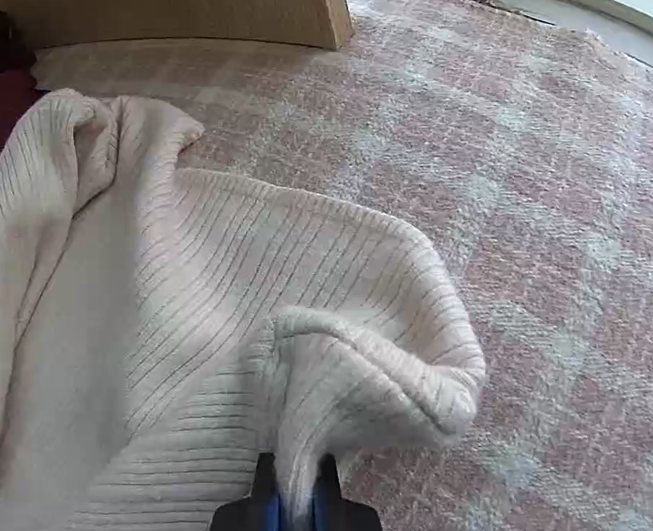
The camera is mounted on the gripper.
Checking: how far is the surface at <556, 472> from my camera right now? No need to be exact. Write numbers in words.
eleven centimetres
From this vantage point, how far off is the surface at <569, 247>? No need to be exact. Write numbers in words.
fourteen centimetres
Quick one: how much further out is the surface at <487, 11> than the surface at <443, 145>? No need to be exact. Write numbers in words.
three centimetres
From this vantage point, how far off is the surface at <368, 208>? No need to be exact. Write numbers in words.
seventeen centimetres
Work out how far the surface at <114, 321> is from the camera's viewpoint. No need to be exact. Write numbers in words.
fifteen centimetres
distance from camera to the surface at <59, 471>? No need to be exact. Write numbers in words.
fourteen centimetres
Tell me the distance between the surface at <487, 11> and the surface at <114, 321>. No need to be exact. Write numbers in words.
twenty-four centimetres
